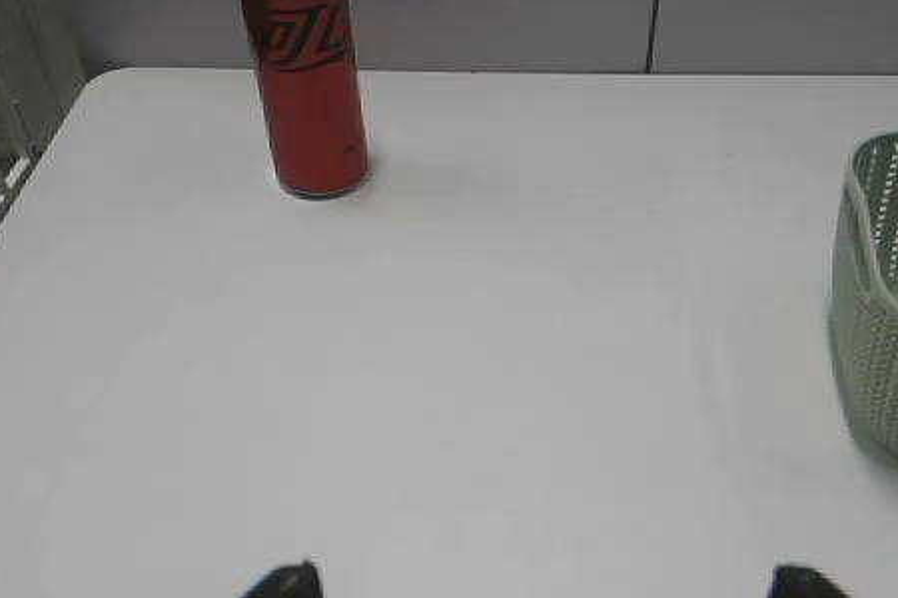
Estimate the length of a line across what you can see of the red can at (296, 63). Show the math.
True span ≈ 5.1 cm
Opposite edges: (257, 68), (354, 56)
Span in pixels = sqrt((354 - 257)^2 + (68 - 56)^2) = 98 px
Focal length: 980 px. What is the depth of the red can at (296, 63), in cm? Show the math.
Depth = focal length * true span / span in pixels = 980 * 5.1 / 98 = 51.0 cm
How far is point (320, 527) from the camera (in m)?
0.41
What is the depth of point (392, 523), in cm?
41.0
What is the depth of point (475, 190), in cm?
58.0
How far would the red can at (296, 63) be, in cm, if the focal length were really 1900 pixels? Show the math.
Depth = focal length * true span / span in pixels = 1900 * 5.1 / 98 = 98.9 cm
